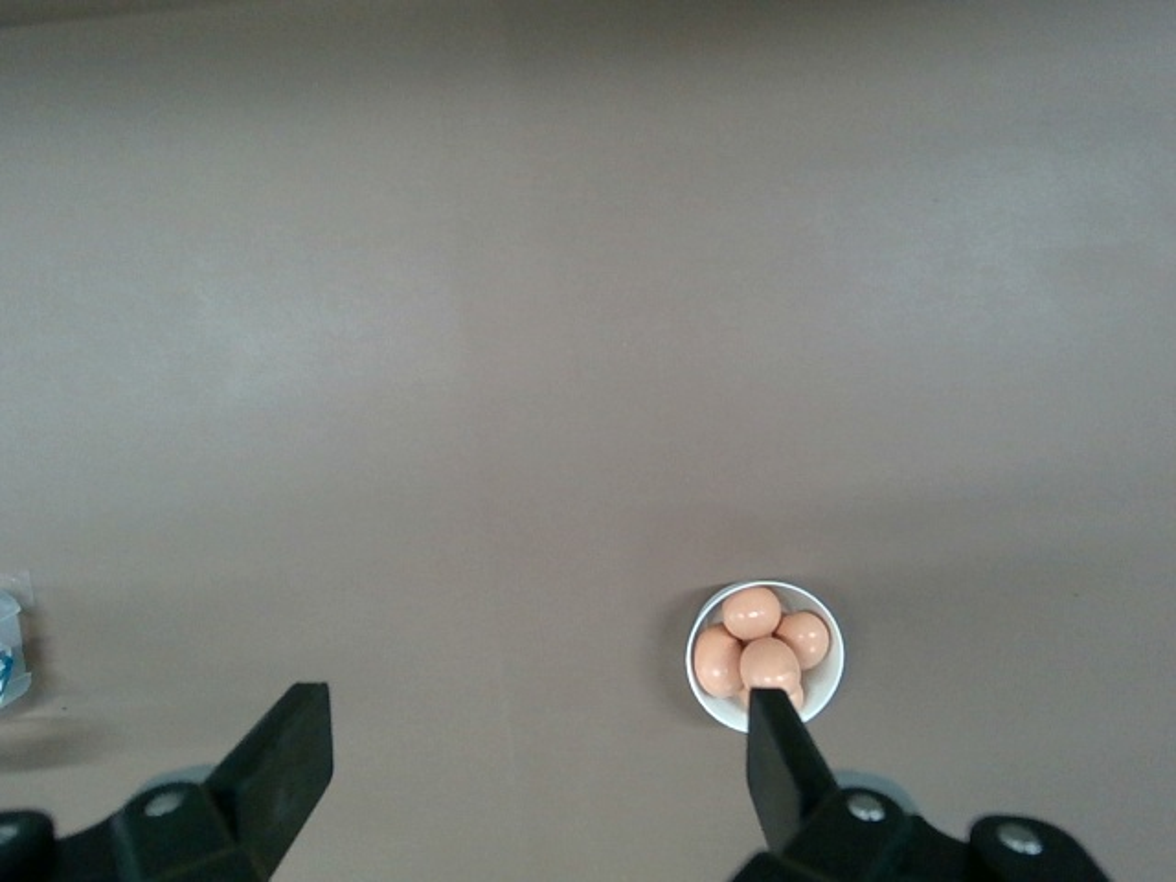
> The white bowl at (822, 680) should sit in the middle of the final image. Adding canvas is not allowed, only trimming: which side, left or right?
left
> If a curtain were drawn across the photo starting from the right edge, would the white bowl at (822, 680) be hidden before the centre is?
yes
